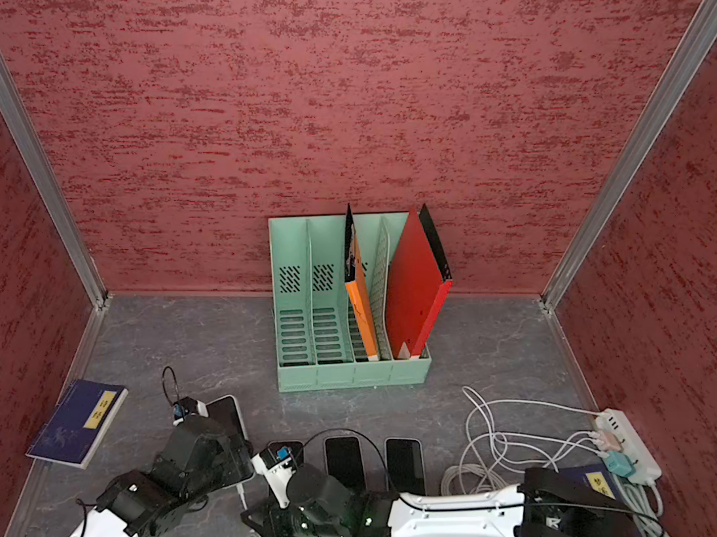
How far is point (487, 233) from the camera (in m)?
1.122
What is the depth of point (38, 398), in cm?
100.9
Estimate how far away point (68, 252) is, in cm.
112.7
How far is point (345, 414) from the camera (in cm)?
101.2
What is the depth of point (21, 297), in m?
0.938
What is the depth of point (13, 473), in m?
0.922
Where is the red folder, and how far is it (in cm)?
(415, 310), 92.5 cm
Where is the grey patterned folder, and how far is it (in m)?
(382, 244), 1.049 m
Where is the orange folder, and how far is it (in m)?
(354, 280), 0.829 m
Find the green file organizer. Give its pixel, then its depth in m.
(320, 346), 1.128 m
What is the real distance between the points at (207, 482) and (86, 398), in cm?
49.8
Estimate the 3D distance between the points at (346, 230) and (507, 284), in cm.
56.6
